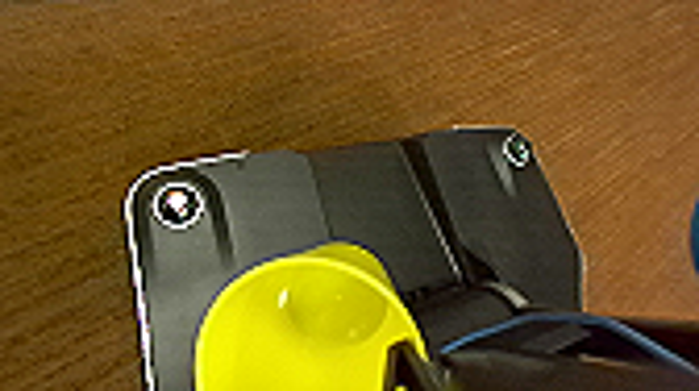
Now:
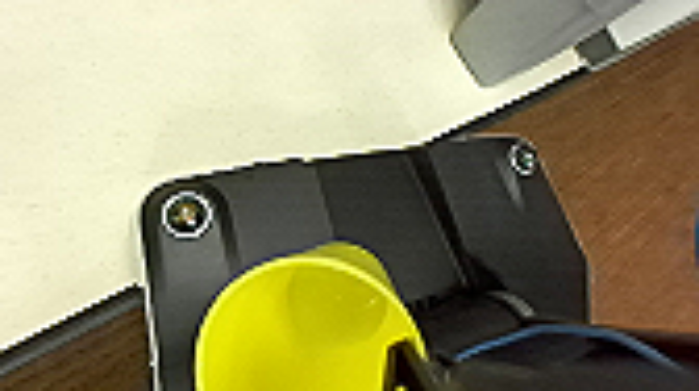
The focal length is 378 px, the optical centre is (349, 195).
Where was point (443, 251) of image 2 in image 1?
[437, 243]
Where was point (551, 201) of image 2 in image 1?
[544, 193]
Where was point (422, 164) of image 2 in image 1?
[416, 156]
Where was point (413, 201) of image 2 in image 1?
[408, 193]
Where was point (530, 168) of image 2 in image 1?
[524, 160]
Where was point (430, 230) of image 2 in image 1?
[424, 222]
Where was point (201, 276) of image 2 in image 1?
[194, 268]
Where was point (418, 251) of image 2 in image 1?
[412, 243]
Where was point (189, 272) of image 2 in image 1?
[181, 264]
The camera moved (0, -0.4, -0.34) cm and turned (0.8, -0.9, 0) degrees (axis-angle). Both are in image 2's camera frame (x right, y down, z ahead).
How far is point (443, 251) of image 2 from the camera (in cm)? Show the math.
Same point in image 1: (437, 243)
Lens distortion: small
With the camera's turn undone = (437, 243) rotated by (-0.8, 0.9, 0) degrees = (443, 249)
Shift in y = 249 − 251 = -2 px, too small to triangulate
Depth ≈ 57.5 cm
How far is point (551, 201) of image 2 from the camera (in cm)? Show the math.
Same point in image 1: (544, 193)
Lens distortion: small
With the camera's turn undone = (544, 193) rotated by (-0.8, 0.9, 0) degrees = (552, 198)
Shift in y = 198 − 201 = -3 px, too small to triangulate
Depth ≈ 64.9 cm
